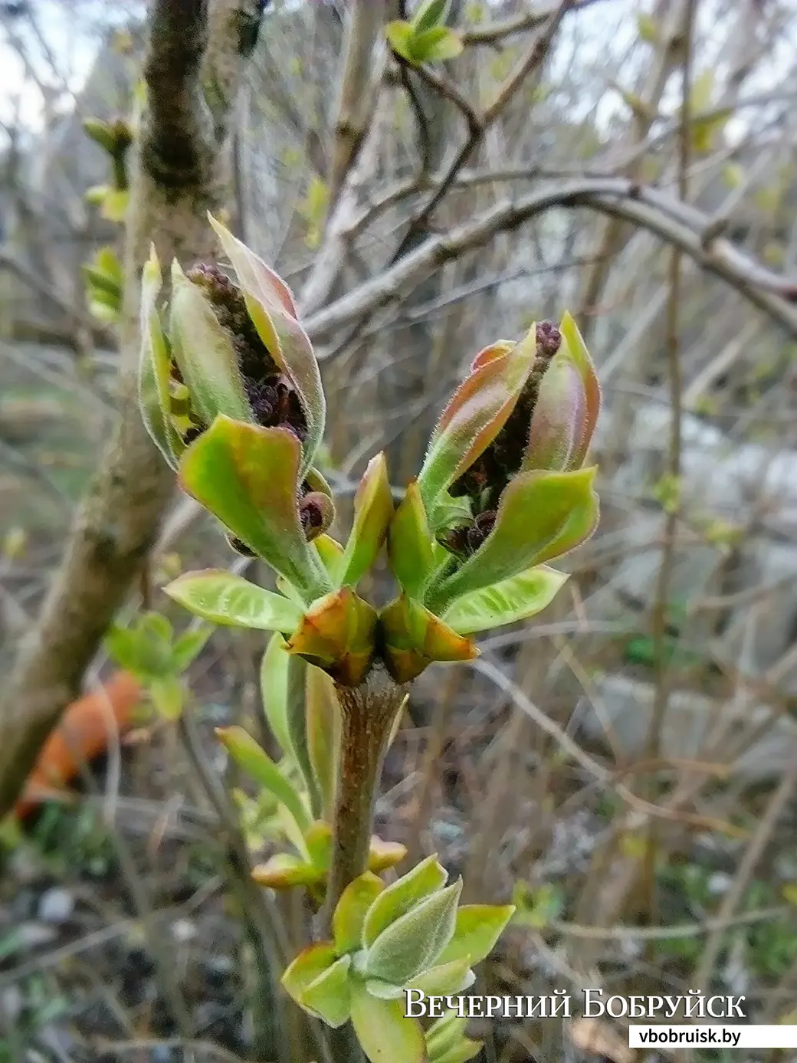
Prompt: Depth reading at the green leaf at (x=280, y=334)?
Response: 129 mm

Prompt: Depth reading at the spot at (x=303, y=403)?
Response: 133 mm

Prompt: Depth reading at the brown stem at (x=359, y=775)?
Response: 144 mm

